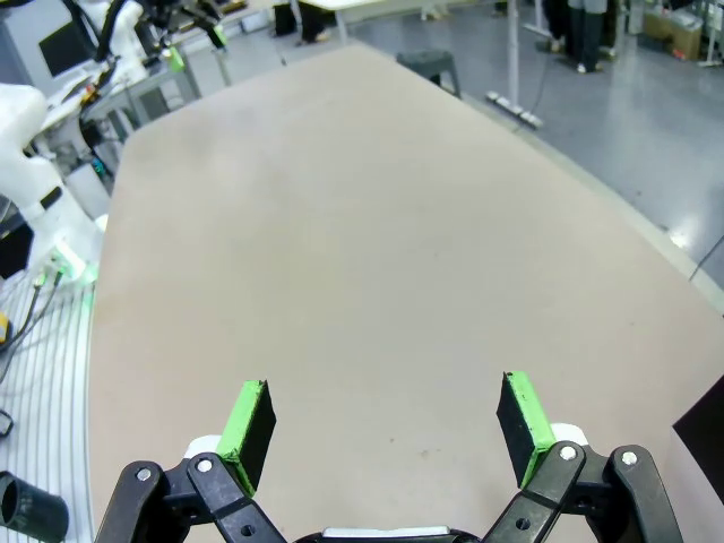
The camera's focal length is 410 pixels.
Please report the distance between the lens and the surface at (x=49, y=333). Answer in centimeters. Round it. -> 64
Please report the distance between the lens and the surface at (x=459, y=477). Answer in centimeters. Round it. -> 26
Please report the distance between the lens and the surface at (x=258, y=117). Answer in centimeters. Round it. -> 70
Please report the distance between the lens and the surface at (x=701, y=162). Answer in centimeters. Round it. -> 171
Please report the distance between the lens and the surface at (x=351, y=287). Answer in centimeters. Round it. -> 39
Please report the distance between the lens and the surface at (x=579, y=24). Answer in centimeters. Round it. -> 236
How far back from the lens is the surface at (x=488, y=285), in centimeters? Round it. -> 36
